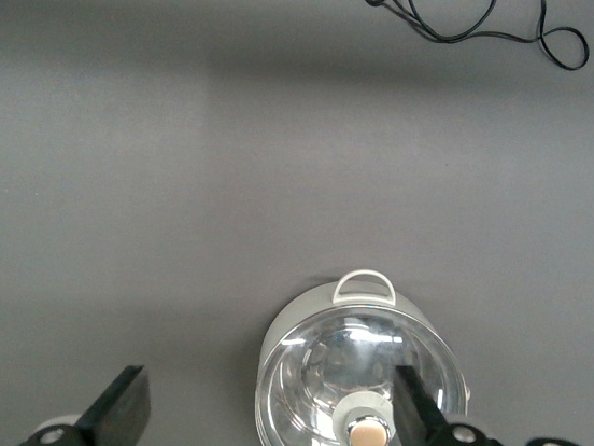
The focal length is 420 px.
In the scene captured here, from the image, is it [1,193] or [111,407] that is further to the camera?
[1,193]

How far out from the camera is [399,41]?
571 millimetres

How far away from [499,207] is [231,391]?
1.522 ft

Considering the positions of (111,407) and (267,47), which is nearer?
(111,407)

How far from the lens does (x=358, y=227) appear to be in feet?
1.920

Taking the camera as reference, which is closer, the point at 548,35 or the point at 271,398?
the point at 271,398

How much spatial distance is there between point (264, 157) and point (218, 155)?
6.3 centimetres

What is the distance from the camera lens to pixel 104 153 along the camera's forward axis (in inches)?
22.62

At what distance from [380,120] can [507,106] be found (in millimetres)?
176

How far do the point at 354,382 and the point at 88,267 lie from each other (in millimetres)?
409

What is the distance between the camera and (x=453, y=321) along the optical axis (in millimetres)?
594

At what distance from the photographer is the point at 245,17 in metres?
0.567

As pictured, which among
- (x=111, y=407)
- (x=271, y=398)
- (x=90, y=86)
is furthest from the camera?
(x=90, y=86)

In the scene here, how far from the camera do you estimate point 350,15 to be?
0.568m

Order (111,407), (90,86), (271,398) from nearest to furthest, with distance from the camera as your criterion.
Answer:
(111,407) < (271,398) < (90,86)

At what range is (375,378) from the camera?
0.569 meters

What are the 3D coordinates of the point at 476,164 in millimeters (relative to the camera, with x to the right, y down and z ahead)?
(248, -81, 582)

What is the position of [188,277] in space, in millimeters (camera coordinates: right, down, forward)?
(-154, 77, 587)

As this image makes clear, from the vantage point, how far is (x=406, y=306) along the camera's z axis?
50.0cm

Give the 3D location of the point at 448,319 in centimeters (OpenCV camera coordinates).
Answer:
(21.6, 13.8, 59.4)

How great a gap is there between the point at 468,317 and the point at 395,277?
12.1 centimetres

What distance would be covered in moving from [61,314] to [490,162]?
644 mm

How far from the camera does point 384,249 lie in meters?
0.587
